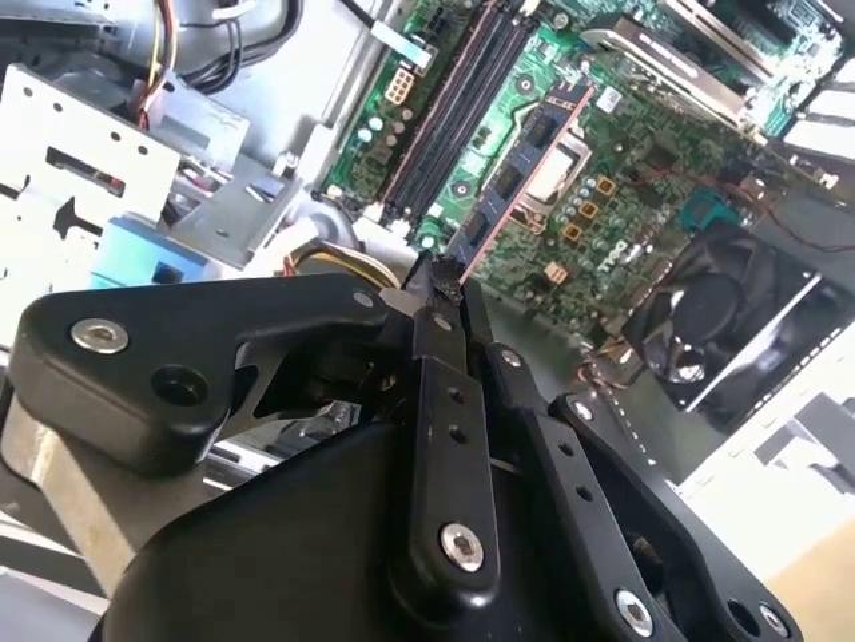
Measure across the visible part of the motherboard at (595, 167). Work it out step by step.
Real size ≈ 26.9 cm
Opposite edges: (334, 167), (794, 167)
Size in the image = 794 − 334 = 460 px
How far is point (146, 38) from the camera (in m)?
0.309
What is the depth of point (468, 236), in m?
0.163
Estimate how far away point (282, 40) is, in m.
0.317
